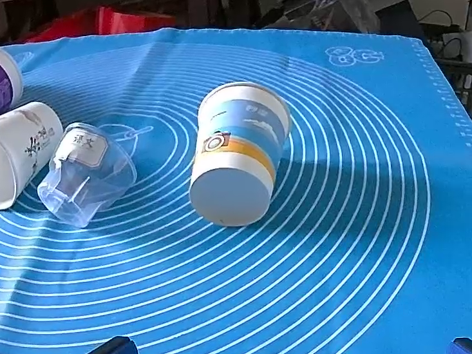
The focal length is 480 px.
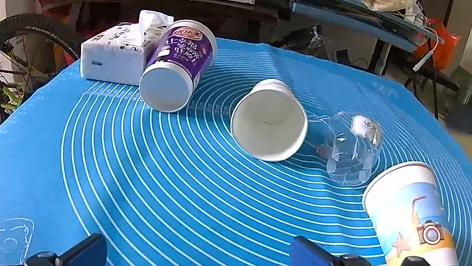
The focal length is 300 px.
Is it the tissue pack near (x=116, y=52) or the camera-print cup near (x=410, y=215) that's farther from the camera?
the tissue pack
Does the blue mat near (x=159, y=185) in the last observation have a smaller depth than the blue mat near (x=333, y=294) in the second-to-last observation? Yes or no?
yes
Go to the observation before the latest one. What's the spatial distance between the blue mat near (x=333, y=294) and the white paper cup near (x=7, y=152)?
23.3 centimeters
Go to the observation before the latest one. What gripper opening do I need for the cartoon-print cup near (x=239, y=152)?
5.2 centimeters
